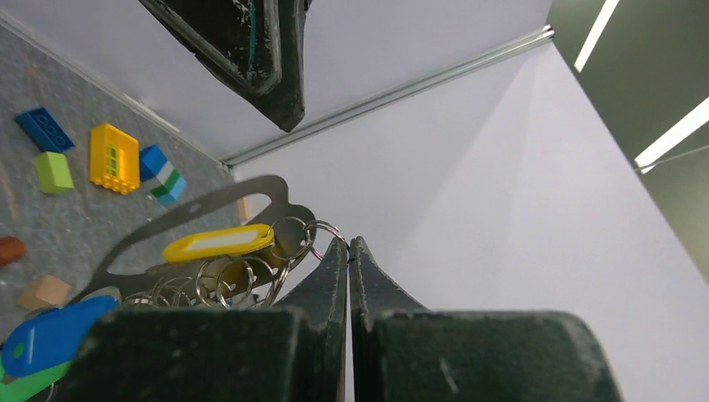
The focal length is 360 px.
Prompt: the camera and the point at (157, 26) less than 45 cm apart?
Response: No.

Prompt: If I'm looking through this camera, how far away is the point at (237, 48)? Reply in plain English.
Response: 14.7 cm, roughly.

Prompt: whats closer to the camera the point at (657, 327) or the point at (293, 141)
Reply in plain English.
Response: Going with the point at (657, 327).

